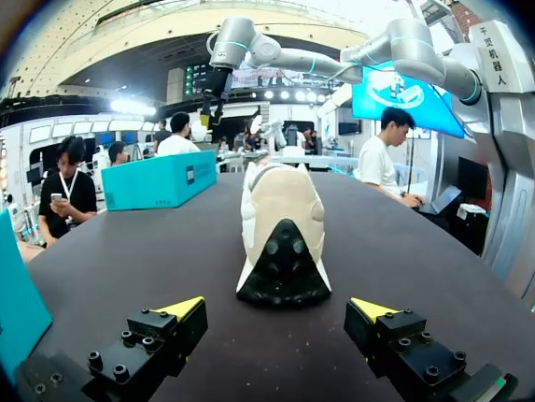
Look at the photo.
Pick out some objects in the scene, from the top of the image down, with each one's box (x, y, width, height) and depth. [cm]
1. large blue screen: [352, 62, 112, 76]; 115.5 cm
2. black monitor: [338, 121, 23, 15]; 523.2 cm
3. black monitor: [121, 131, 17, 14]; 442.1 cm
4. teal box: [102, 151, 115, 60]; 44.3 cm
5. white shoe: [237, 163, 94, 143]; 15.2 cm
6. silver laptop: [418, 185, 44, 30]; 107.1 cm

